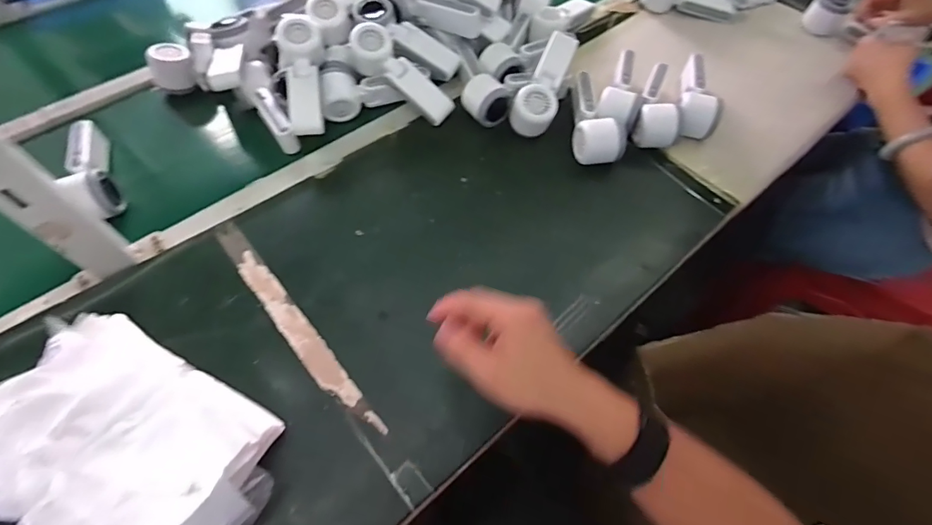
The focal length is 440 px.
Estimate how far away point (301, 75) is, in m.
0.57
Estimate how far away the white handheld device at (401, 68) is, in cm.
63.3
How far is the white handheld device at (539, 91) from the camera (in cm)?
62.5
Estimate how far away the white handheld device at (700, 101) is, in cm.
64.5
